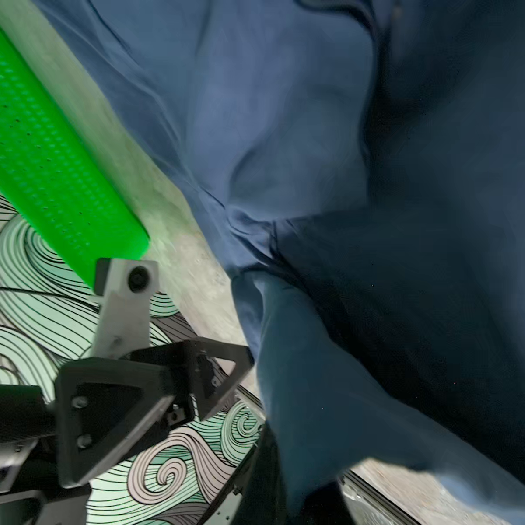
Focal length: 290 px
The gripper's vertical error to the whole t-shirt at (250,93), expressed in its own frame, is 9.0 centimeters up.
The whole t-shirt sits 9.3 centimeters from the camera.
Relative to the jaws, the side-to-side position of the whole t-shirt is 1.2 centimeters to the left.
